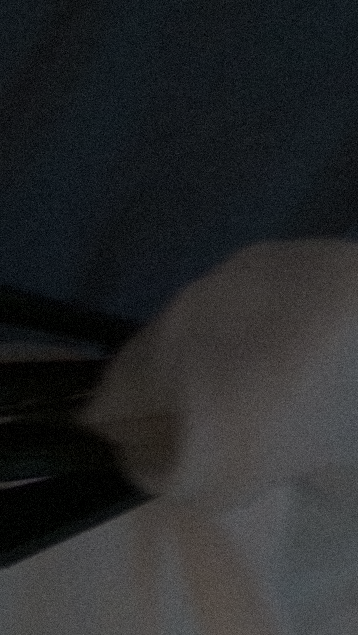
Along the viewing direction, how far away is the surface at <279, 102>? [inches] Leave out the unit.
7.1
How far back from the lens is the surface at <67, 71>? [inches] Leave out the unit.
6.5
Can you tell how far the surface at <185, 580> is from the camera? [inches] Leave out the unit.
6.5
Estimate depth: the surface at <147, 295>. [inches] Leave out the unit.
7.2
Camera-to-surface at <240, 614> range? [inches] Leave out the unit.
6.6
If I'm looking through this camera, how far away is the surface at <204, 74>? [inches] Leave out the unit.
6.9
